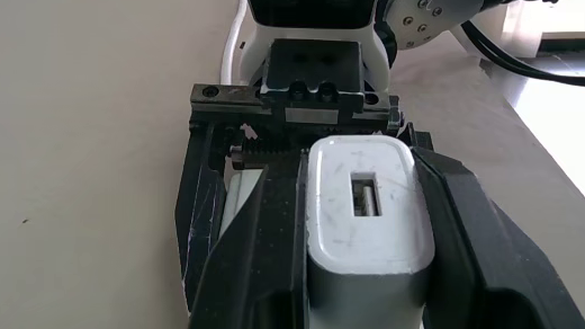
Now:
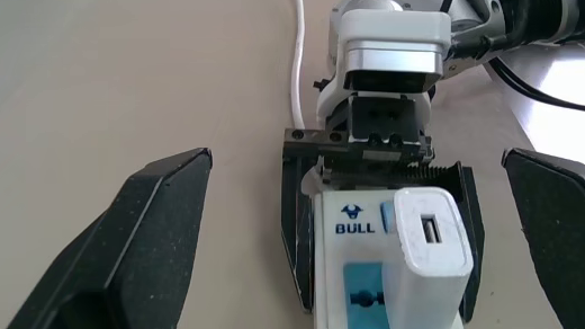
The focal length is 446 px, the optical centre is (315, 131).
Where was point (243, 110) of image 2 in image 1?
[162, 93]
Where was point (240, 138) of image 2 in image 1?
[152, 122]
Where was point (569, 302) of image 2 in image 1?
on the gripper
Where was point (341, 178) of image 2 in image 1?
[263, 153]
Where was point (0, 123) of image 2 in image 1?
out of view
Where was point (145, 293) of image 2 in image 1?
on the gripper
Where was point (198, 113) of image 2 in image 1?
[104, 97]
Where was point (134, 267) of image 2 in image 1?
on the gripper
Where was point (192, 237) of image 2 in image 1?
on the gripper
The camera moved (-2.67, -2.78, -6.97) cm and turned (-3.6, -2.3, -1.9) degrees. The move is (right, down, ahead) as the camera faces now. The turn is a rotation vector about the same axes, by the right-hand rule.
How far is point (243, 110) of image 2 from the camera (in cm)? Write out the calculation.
Match in image 1: (162, 93)
Lens distortion: small
Without the rotation = (162, 93) rotated by (3.6, 2.3, 1.9) degrees = (182, 61)
Disparity in x = 182 - 243 = -61 px
Pixels from centre = 182 - 315 = -133 px
Depth = (focal length × move right - pixels from centre × move ahead) / disparity = (446 × (-2.67) - (-133) × (-6.97)) / (-61) = (-1190.82 - 927.01) / (-61) = -2117.83 / (-61) = 34.7 cm
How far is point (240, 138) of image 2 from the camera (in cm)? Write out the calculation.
Match in image 1: (152, 122)
Lens distortion: small
Without the rotation = (152, 122) rotated by (3.6, 2.3, 1.9) degrees = (172, 89)
Disparity in x = 172 - 240 = -68 px
Pixels from centre = 172 - 315 = -143 px
Depth = (focal length × move right - pixels from centre × move ahead) / disparity = (446 × (-2.67) - (-143) × (-6.97)) / (-68) = (-1190.82 - 996.71) / (-68) = -2187.53 / (-68) = 32.2 cm
